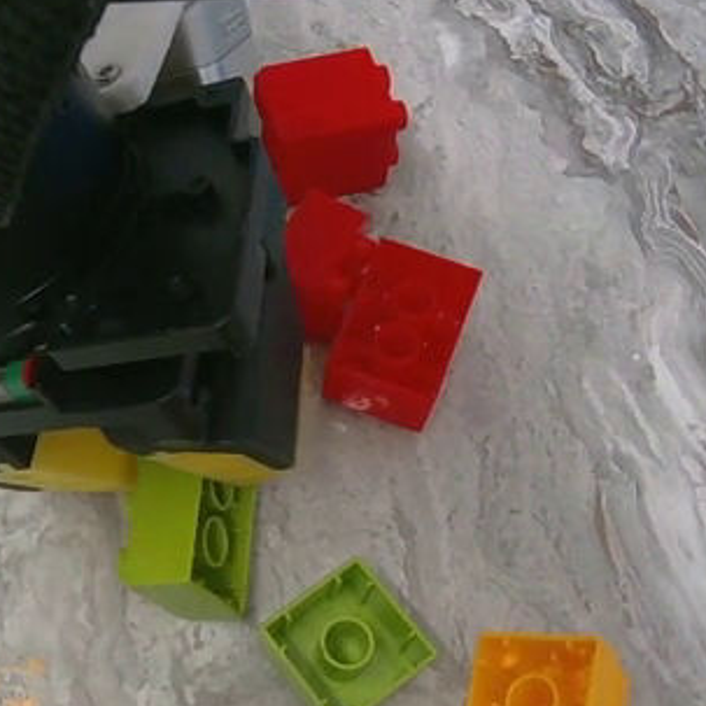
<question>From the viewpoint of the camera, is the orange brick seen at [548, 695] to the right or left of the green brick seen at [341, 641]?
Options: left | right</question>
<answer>right</answer>
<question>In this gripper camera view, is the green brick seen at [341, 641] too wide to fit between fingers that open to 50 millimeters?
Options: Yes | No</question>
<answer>No</answer>
